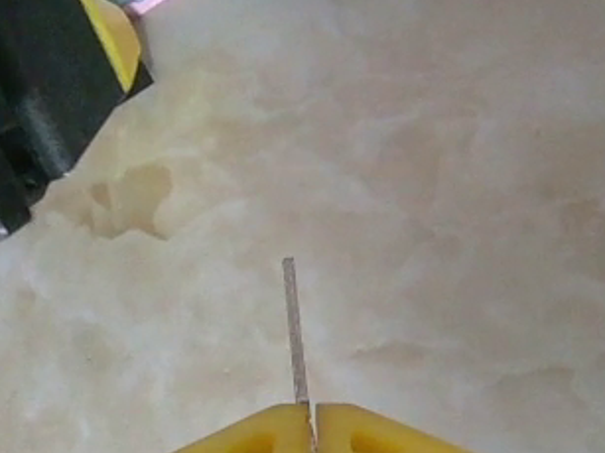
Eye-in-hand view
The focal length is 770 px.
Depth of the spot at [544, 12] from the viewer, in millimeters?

203 millimeters

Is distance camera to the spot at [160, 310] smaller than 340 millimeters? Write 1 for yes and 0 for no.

1

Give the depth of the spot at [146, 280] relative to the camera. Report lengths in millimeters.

261 millimeters

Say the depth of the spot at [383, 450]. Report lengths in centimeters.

8.2 centimeters

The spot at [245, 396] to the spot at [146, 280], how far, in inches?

2.2 inches

